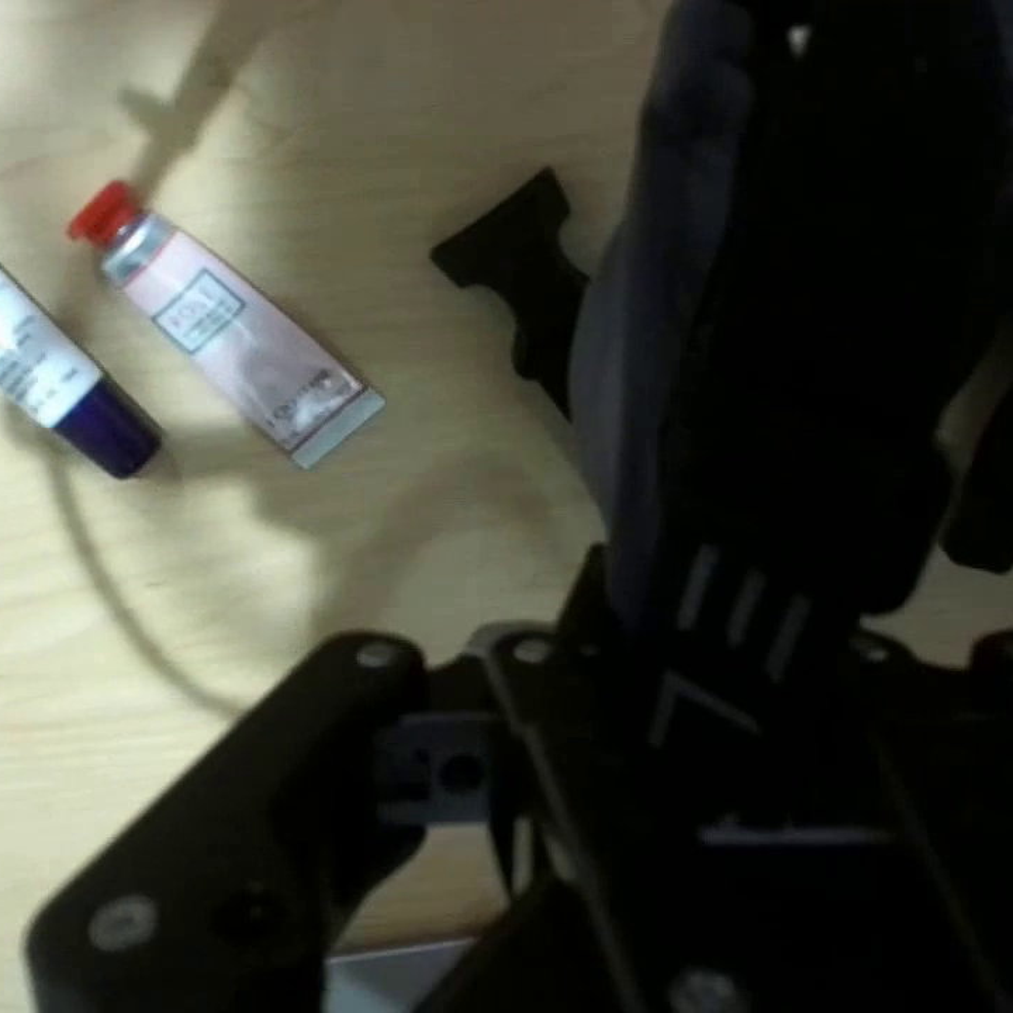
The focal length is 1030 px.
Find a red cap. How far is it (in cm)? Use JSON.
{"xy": [113, 208], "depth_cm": 23.9}
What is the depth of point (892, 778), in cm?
9.5
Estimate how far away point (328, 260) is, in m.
0.25
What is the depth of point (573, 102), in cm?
23.1
